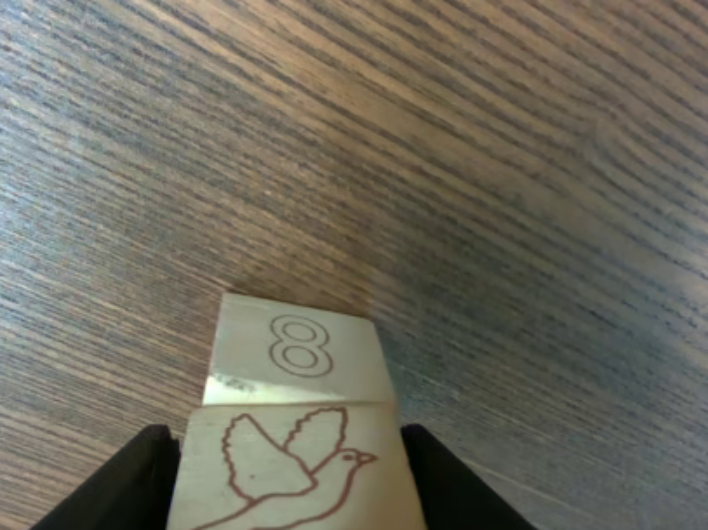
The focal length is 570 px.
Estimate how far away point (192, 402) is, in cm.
12.4
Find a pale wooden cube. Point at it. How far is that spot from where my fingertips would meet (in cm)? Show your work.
Where the fingertips would meet: pixel (285, 454), depth ≈ 9.5 cm
Pale wooden cube: pixel (296, 496), depth ≈ 6.9 cm
Ahead = object depth - fingertip depth = 6.9 - 9.5 = -2.6 cm
Right of the fingertips ≈ 0.2 cm
Down from the fingertips ≈ -0.4 cm
Total distance = √(ahead² + right² + down²) = √((-2.6)² + 0.2² + (-0.4)²) = 2.6 cm
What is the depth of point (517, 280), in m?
0.113
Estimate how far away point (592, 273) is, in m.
0.113
